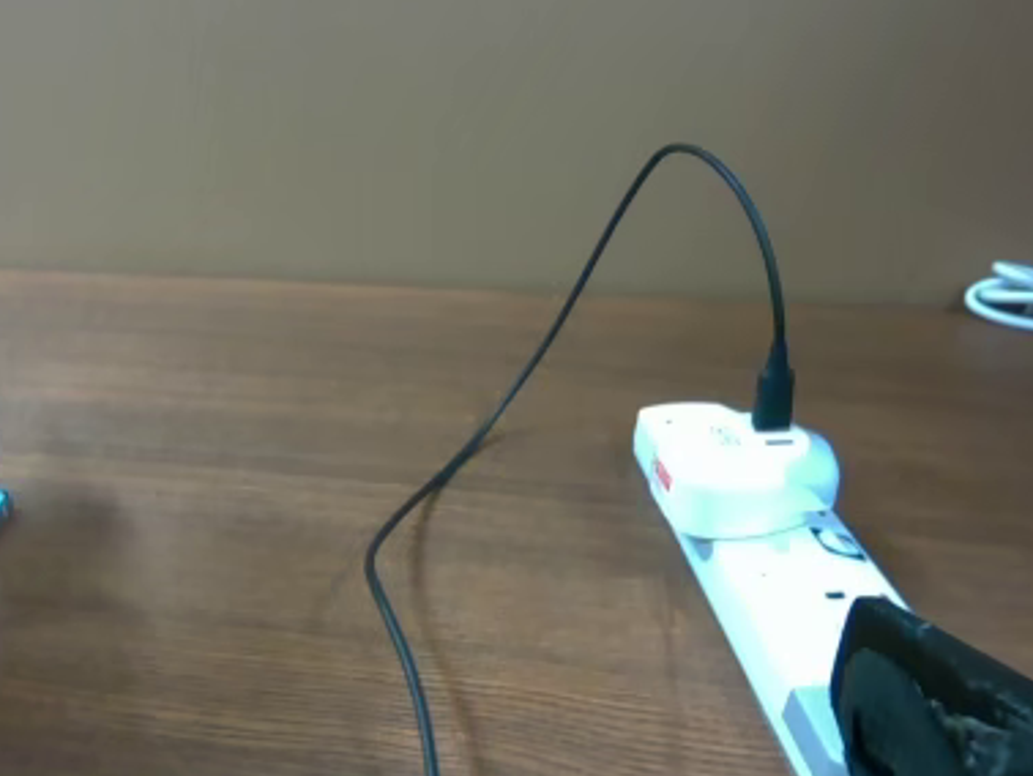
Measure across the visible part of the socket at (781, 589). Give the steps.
Real span ~ 6.6 cm
Edges: (718, 622), (861, 548)
Span in pixels = sqrt((861 - 718)**2 + (622 - 548)**2) = 161 px
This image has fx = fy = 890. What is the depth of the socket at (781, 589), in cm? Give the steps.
Depth = focal length * real span / span in pixels = 890 * 6.6 / 161 = 36.5 cm
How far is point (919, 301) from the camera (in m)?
0.62
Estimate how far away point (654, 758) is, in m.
0.29
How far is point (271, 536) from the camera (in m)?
0.40
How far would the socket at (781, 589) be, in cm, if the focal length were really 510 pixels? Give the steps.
Depth = focal length * real span / span in pixels = 510 * 6.6 / 161 = 20.9 cm
